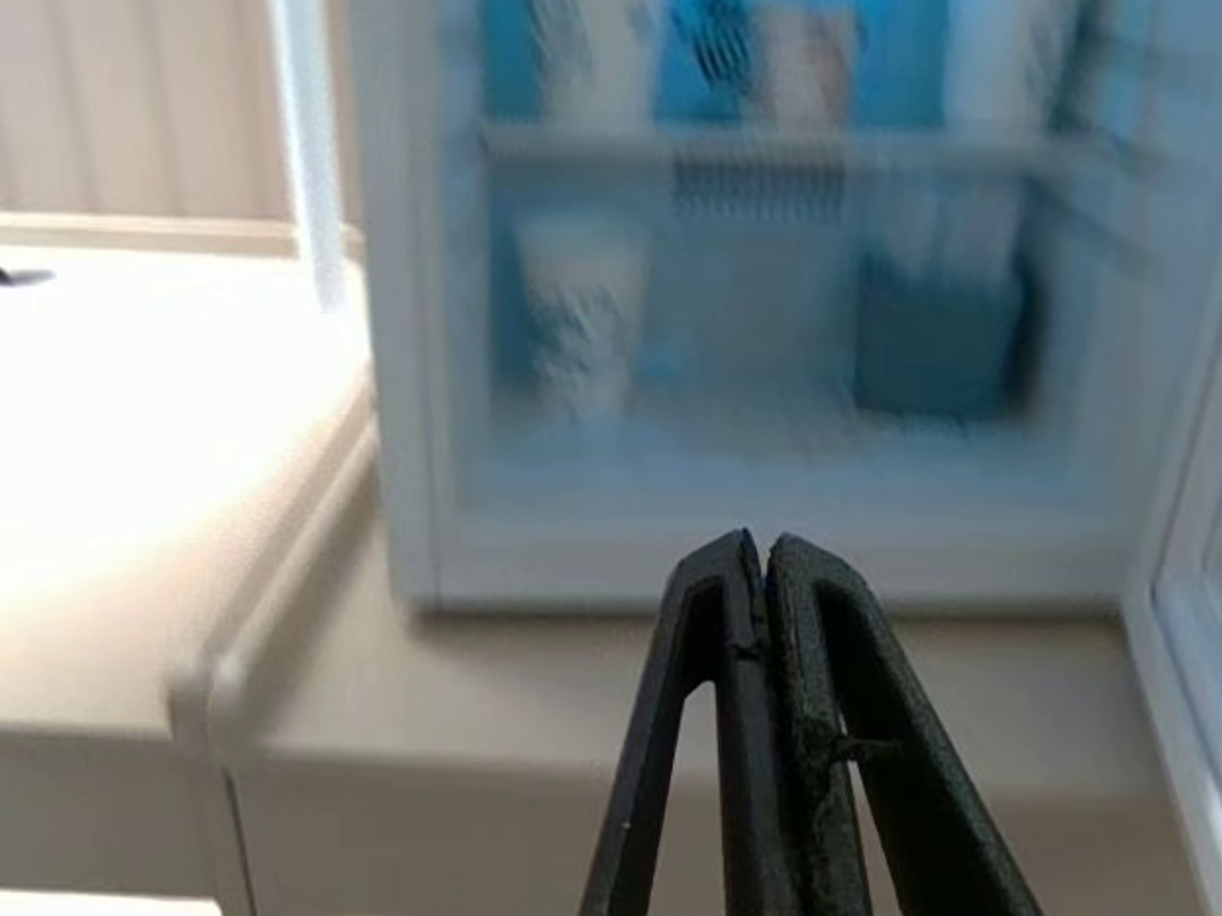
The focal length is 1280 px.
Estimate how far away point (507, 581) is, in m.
0.582
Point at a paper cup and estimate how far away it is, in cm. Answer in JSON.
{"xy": [587, 254], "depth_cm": 63.6}
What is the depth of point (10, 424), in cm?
77.7
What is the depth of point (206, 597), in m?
0.609
